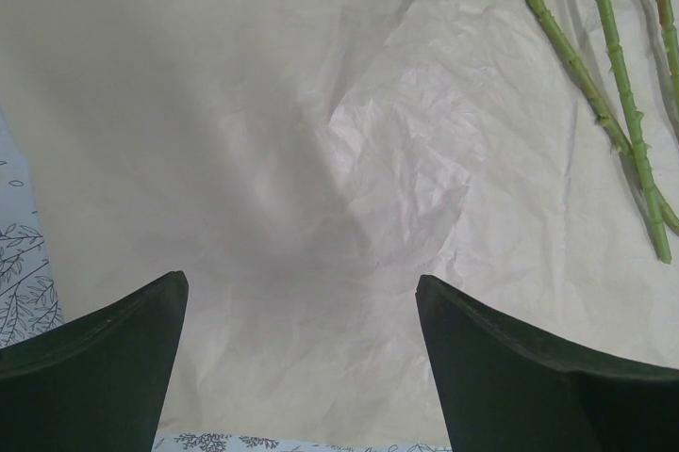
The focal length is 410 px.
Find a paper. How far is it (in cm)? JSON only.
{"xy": [303, 150], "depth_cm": 19.0}
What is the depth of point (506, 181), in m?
0.192
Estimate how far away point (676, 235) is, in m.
0.220
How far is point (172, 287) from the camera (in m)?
0.132
